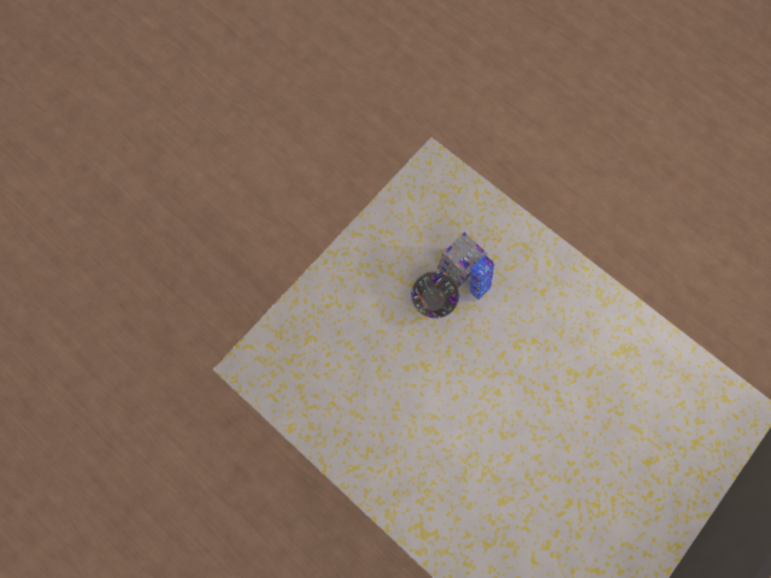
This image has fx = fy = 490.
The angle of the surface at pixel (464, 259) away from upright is 90 degrees.
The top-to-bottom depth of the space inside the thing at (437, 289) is 5 centimeters.
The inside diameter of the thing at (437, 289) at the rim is 10 centimeters.
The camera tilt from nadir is 13 degrees.
